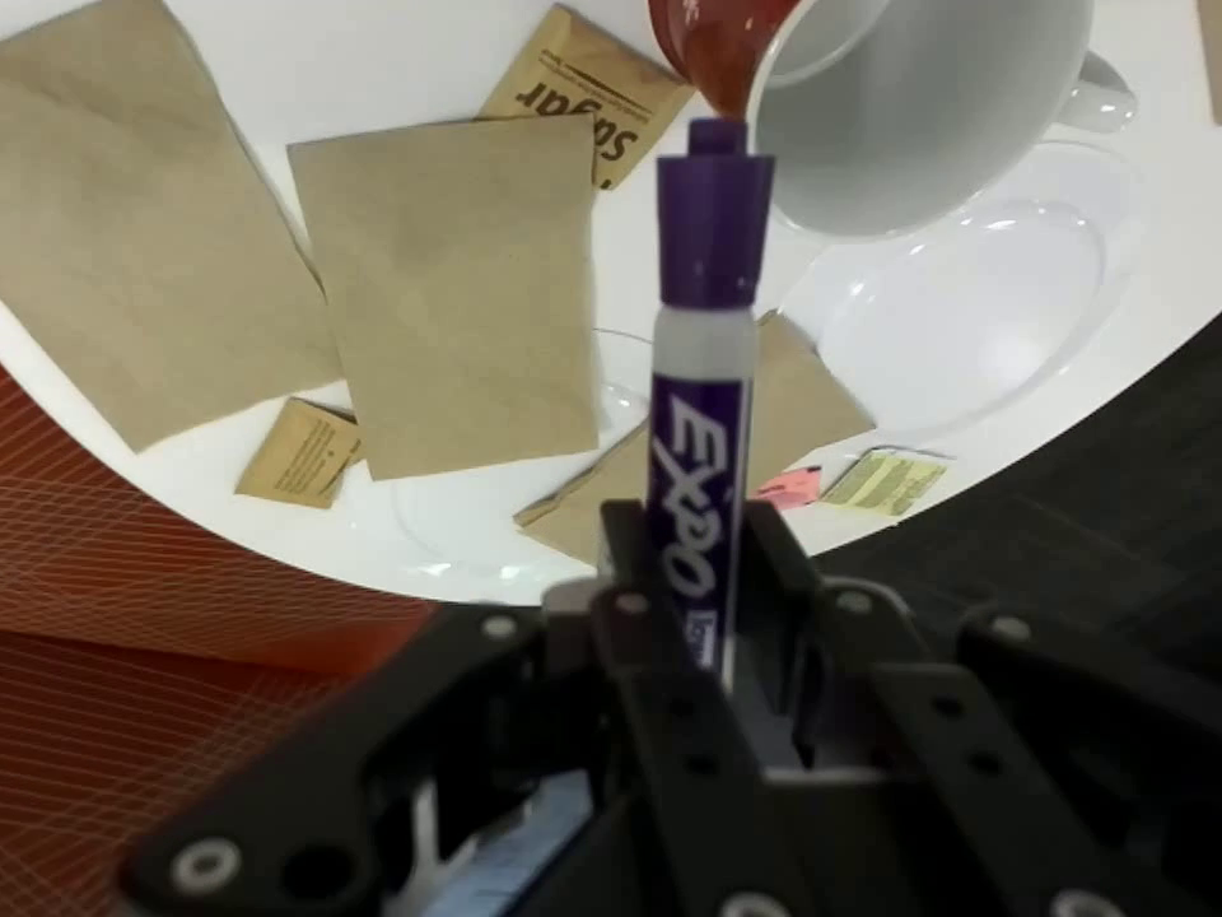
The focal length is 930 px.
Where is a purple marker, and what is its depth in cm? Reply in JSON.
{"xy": [708, 256], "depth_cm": 13.5}
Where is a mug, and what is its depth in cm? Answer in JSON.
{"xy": [923, 122], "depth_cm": 30.0}
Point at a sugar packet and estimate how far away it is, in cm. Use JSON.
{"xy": [584, 88], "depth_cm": 32.2}
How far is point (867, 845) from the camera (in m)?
0.087
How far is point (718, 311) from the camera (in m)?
0.138
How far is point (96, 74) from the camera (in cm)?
28.7
